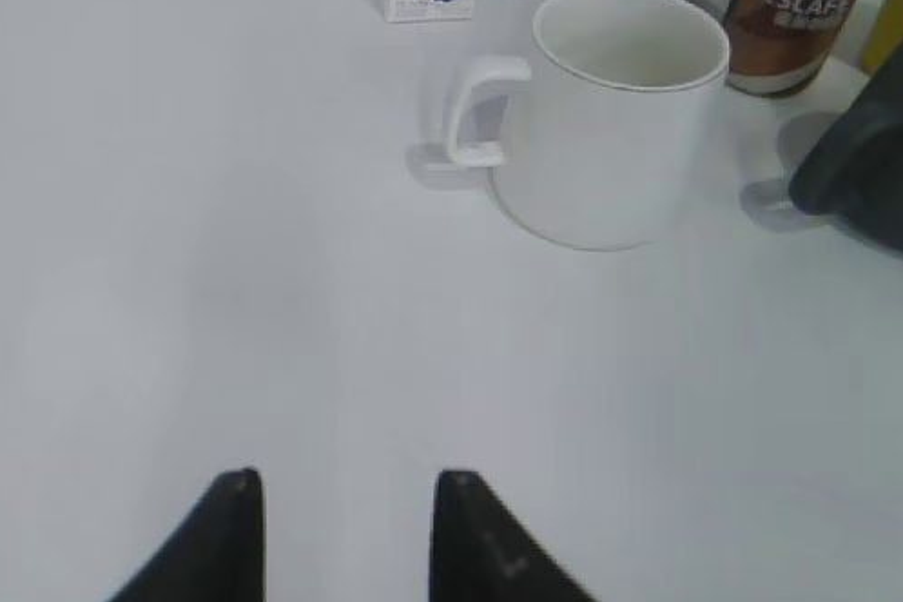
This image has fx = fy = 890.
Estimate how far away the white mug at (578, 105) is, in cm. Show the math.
Actual span ≈ 10.0 cm
Edges: (469, 67), (694, 147)
Span in pixels = sqrt((694 - 469)^2 + (147 - 67)^2) = 239 px
Depth = focal length * actual span / span in pixels = 890 * 10.0 / 239 = 37.2 cm
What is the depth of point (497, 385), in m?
0.35
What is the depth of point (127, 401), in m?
0.35
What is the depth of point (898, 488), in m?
0.33
